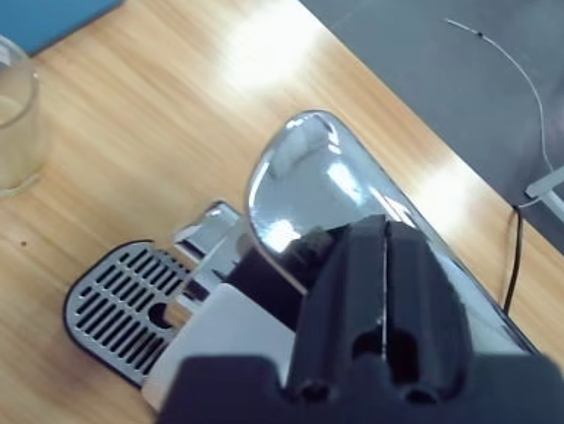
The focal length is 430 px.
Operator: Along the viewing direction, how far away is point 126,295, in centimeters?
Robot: 30.3 cm.
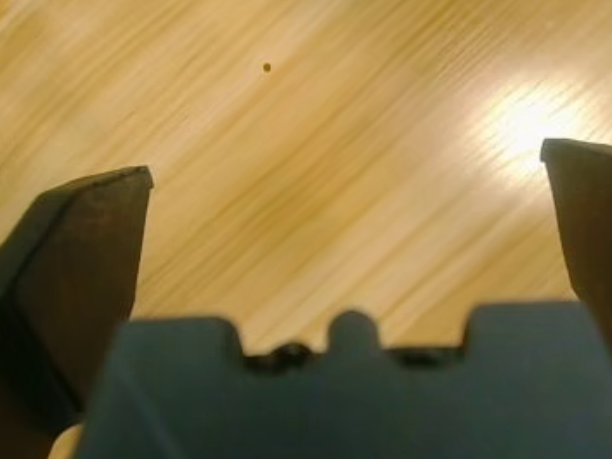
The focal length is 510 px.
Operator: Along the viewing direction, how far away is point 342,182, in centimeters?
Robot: 23.3 cm.
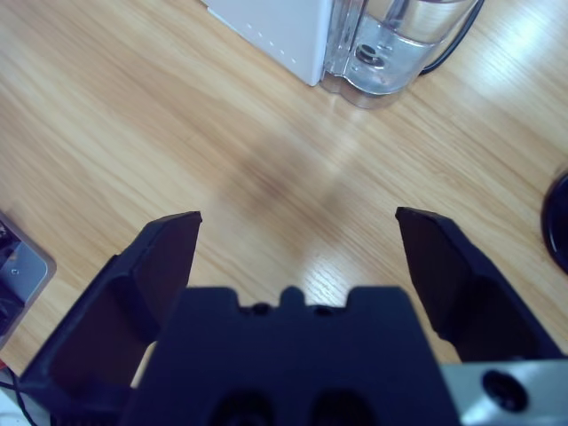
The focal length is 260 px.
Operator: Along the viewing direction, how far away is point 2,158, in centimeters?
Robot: 23.8 cm.
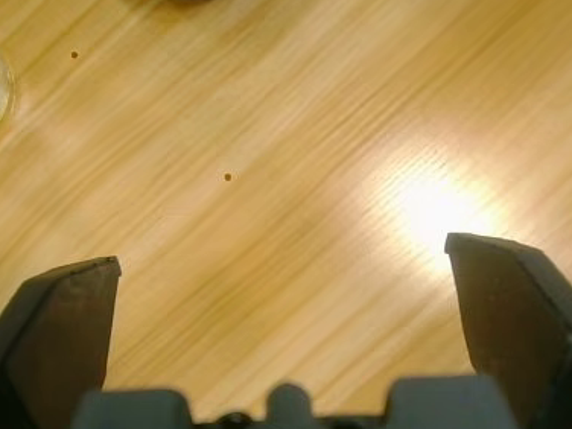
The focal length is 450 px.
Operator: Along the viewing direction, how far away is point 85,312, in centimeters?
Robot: 9.9 cm.
